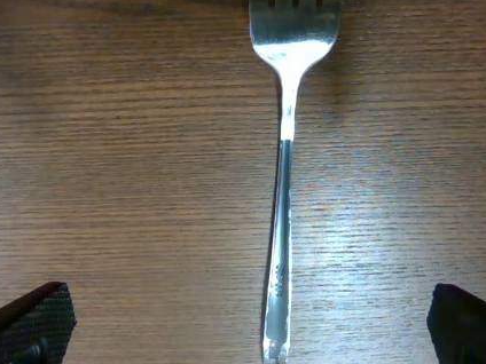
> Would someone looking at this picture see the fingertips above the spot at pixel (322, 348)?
Yes.
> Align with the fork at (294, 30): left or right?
Right.
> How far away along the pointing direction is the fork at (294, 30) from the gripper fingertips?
About 3.9 cm.
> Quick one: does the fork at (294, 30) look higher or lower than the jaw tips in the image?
Higher.
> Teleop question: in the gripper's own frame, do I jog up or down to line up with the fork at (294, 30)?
Up.
